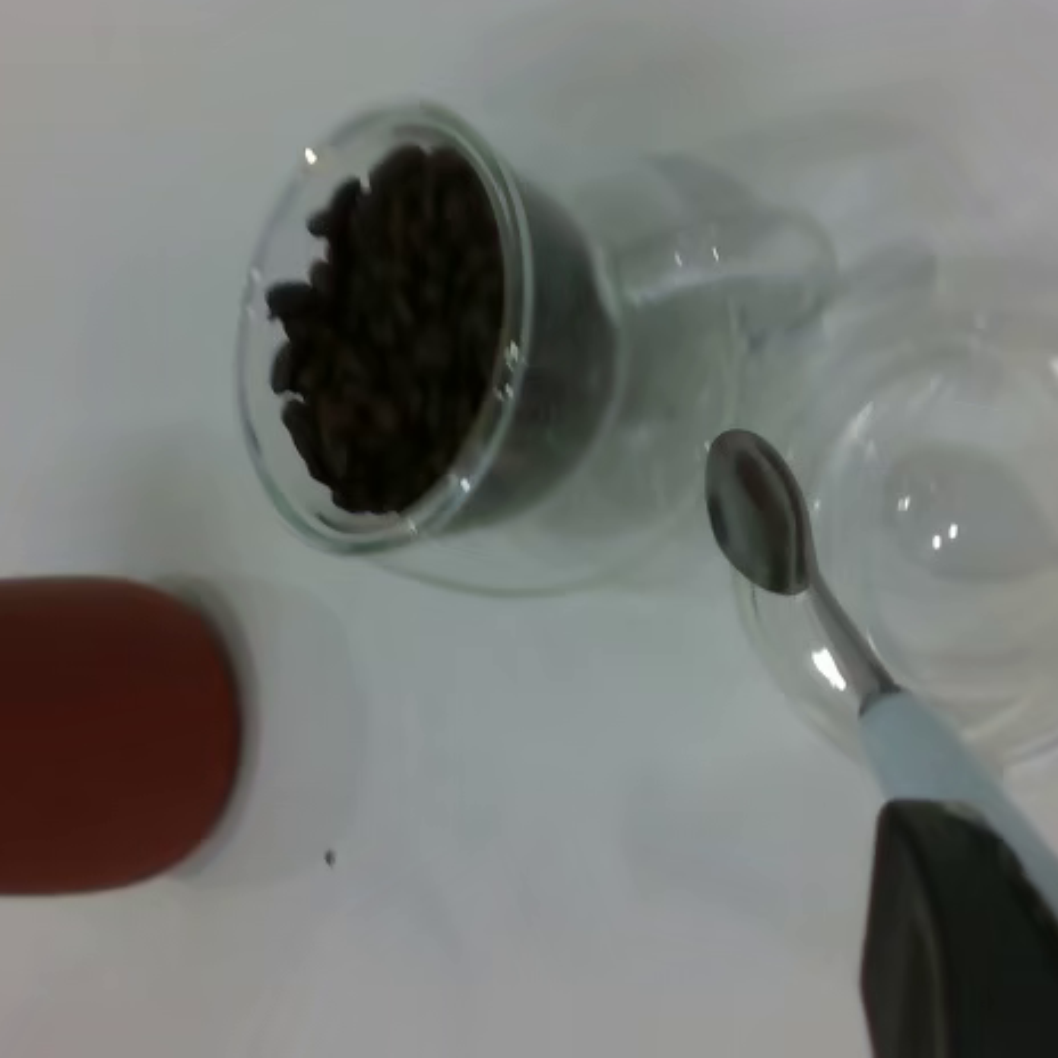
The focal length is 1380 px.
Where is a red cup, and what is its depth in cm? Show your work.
Pixel: (44, 726)
Edge pixels: (42, 580), (42, 892)
Size in the image = 892 - 580 = 312 px
True size: about 8.7 cm
Depth = focal length * true size / size in the image = 1380 * 8.7 / 312 = 38.5 cm
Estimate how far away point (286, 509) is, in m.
0.292
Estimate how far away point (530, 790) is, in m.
0.337
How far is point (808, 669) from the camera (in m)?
0.286
